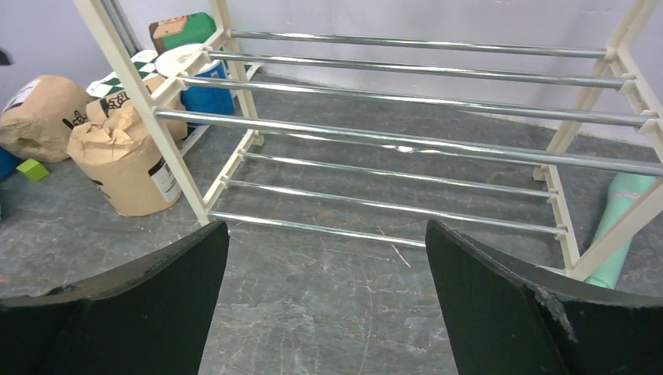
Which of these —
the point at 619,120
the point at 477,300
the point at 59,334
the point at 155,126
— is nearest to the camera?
the point at 59,334

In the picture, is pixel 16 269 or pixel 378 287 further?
pixel 16 269

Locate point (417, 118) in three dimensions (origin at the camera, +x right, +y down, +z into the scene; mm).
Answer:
(155, -124, 593)

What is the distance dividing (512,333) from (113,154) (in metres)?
0.447

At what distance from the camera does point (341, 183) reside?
0.503 m

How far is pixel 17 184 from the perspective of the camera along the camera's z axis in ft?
1.774

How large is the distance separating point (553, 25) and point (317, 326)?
52.6cm

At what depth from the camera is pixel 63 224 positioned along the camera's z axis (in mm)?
480

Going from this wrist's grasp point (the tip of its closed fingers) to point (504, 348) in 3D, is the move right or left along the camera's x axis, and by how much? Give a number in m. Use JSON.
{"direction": "right", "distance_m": 0.045}

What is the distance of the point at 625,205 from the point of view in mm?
404

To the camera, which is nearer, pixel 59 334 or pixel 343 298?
pixel 59 334

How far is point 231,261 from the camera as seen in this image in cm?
42.6

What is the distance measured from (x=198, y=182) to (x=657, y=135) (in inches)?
20.82

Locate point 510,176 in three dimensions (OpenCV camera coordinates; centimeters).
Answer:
(26.4, -1.9, 49.3)

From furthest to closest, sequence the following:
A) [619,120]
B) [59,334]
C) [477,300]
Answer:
[619,120] → [477,300] → [59,334]

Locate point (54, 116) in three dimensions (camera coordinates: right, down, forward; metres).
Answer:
(-0.433, -0.115, 0.525)

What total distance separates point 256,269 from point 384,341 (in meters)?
0.172

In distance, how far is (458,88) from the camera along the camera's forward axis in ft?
1.991

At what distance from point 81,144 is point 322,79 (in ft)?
1.470

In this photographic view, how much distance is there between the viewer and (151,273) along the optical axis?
0.285 feet

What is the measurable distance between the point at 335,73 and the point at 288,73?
0.106 meters

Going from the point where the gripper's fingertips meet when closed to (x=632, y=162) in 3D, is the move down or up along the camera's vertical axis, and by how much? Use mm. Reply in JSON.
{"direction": "up", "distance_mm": 36}

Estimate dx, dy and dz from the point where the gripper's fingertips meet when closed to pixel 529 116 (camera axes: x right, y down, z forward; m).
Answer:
(0.173, -0.080, 0.140)

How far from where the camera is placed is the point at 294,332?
0.363 m

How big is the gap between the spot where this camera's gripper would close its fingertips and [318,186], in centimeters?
35.3

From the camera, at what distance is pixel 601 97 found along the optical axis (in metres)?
0.521

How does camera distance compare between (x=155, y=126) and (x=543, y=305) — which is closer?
(x=543, y=305)
